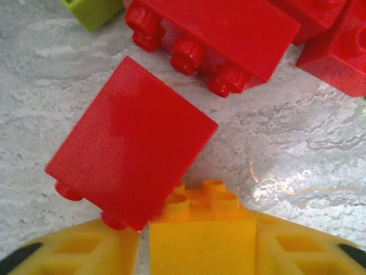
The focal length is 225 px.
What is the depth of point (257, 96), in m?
0.095
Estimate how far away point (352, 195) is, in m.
0.104
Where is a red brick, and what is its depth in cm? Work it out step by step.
Position in the image: (131, 149)
Edges: (93, 203), (173, 90)
Size in pixels = √((173 − 93)² + (203 − 90)²) = 138 px
True size ≈ 3.8 cm
Distance = focal length × true size ÷ size in pixels = 225 × 3.8 ÷ 138 = 6.2 cm
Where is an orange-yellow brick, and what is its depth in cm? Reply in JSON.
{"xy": [200, 235], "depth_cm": 6.5}
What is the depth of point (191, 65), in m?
0.070
